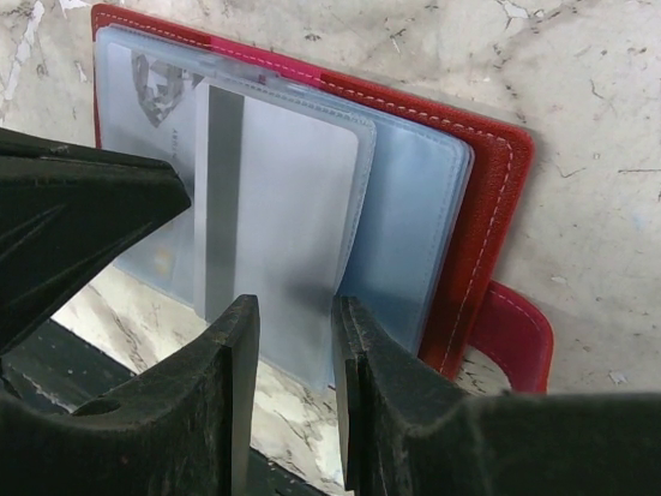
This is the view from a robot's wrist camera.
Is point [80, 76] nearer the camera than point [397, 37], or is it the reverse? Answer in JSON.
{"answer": "point [397, 37]"}

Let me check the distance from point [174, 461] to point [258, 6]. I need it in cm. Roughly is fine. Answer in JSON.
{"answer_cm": 13}

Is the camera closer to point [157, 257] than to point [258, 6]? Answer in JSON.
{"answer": false}

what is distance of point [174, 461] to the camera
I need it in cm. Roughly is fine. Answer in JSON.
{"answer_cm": 6}

